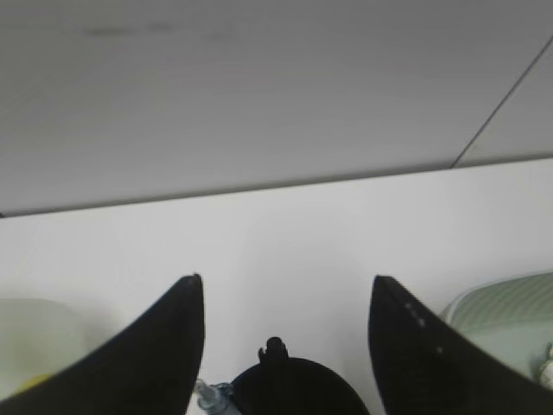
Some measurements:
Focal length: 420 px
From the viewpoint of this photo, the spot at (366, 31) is 10.0 inches away.
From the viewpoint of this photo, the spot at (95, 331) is 12.3 inches away.
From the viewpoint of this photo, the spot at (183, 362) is 3.9 inches away.
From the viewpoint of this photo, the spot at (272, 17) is 9.1 inches away.
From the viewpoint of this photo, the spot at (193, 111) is 11.1 inches away.
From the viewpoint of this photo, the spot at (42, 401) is 2.5 inches away.
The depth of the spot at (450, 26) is 10.3 inches.
